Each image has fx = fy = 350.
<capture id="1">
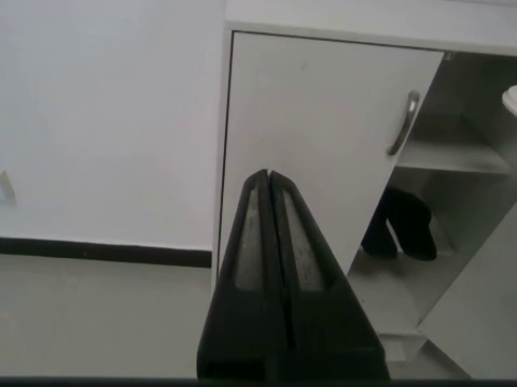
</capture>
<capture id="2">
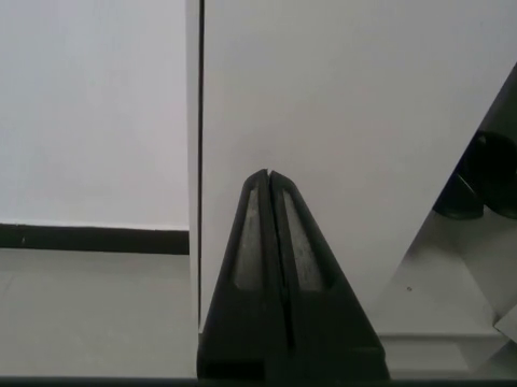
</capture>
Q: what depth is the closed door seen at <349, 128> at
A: roughly 163 mm
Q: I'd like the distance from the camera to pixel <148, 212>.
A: roughly 429 mm
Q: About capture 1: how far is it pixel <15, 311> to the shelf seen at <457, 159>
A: roughly 658 mm
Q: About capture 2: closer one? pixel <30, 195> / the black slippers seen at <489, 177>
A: the black slippers seen at <489, 177>
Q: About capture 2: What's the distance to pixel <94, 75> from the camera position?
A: roughly 322 mm
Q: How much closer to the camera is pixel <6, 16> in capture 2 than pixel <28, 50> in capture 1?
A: 110 mm
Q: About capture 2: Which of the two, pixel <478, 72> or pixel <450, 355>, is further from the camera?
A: pixel <450, 355>
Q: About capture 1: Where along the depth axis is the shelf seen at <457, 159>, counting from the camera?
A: roughly 375 mm
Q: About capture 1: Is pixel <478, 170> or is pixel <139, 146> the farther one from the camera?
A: pixel <139, 146>
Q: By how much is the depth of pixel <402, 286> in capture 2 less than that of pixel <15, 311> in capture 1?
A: 168 mm
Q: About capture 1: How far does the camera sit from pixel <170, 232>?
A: roughly 594 mm
